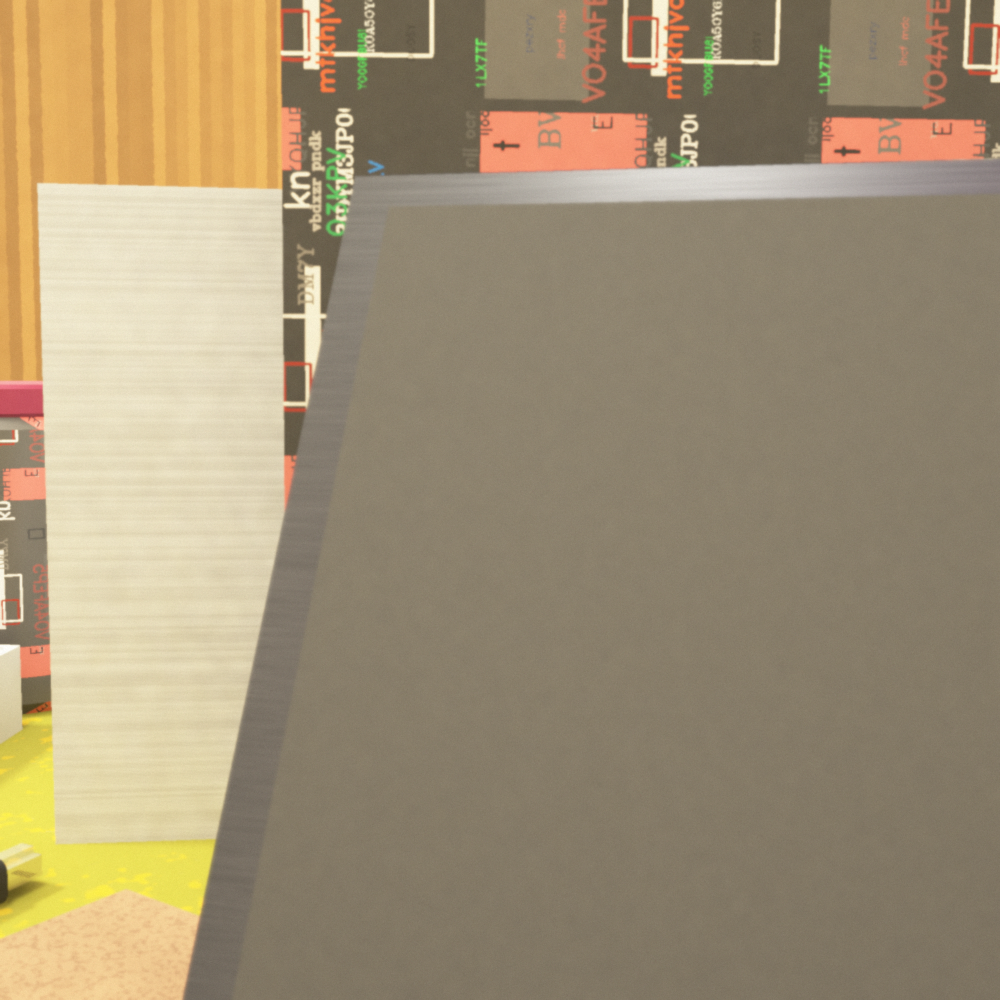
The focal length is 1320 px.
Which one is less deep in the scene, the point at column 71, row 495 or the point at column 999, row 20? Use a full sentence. Checking the point at column 71, row 495 against the point at column 999, row 20, the one with less depth is the point at column 999, row 20.
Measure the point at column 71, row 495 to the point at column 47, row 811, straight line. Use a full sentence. The straight-line distance between the point at column 71, row 495 and the point at column 47, row 811 is 125 millimetres.
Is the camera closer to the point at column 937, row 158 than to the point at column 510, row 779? no
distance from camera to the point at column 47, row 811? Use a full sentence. The point at column 47, row 811 has a depth from the camera of 481 millimetres.
